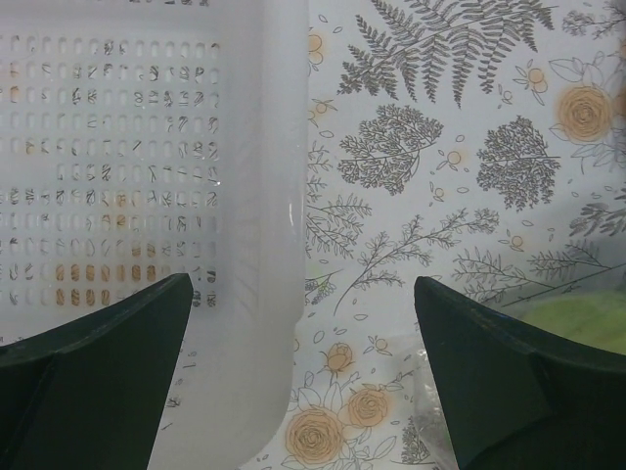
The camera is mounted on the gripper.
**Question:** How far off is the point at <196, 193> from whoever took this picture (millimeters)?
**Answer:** 250 millimeters.

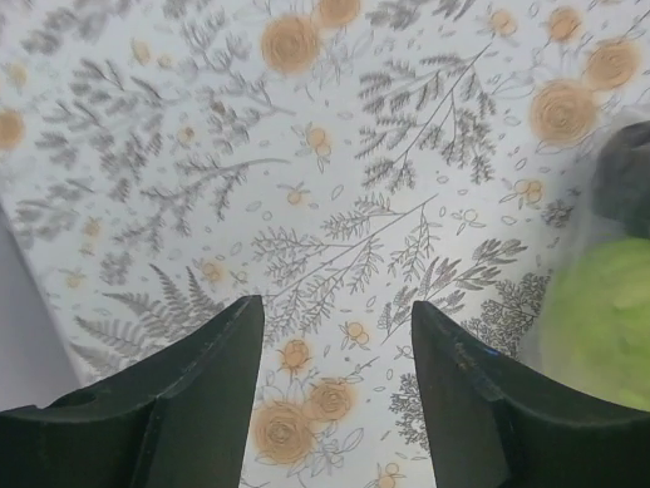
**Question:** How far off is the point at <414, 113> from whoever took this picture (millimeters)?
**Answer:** 319 millimeters.

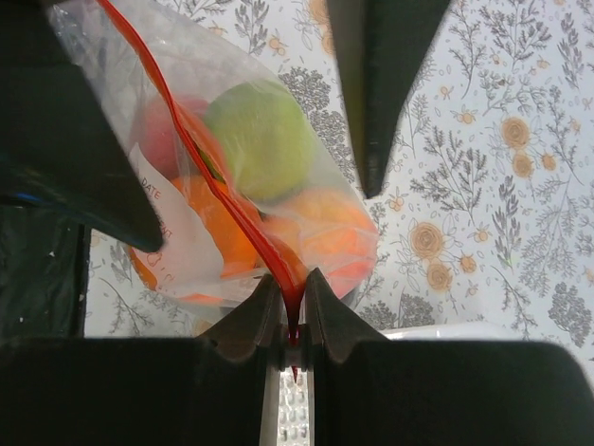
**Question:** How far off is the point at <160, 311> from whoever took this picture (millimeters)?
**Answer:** 340 millimeters.

